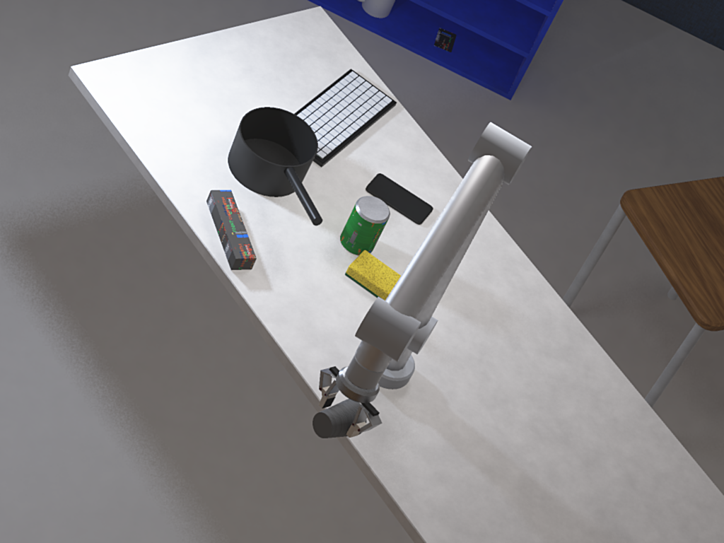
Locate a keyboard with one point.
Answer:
(343, 113)

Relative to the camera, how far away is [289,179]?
447.3cm

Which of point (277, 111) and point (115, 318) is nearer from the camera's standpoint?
point (277, 111)

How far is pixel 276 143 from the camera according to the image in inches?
183.43

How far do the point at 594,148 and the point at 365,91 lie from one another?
152.0 cm

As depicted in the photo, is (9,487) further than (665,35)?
No

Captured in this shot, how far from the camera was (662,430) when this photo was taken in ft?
14.697

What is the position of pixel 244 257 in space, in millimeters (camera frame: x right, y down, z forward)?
(-232, -27, 4365)

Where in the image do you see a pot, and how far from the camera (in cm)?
(274, 155), 463.4 cm

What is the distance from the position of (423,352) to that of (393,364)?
13.9 cm

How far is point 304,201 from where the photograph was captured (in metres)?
4.416

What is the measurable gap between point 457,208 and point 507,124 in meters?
2.420

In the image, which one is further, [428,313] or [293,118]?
[293,118]

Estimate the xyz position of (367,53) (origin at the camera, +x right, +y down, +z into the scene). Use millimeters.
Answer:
(15, -610, 6168)

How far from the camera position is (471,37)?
6.340 m

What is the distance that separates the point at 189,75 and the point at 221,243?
0.479 m

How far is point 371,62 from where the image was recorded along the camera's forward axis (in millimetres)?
6148

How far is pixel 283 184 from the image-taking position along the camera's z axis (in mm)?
4532

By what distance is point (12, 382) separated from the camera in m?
4.997
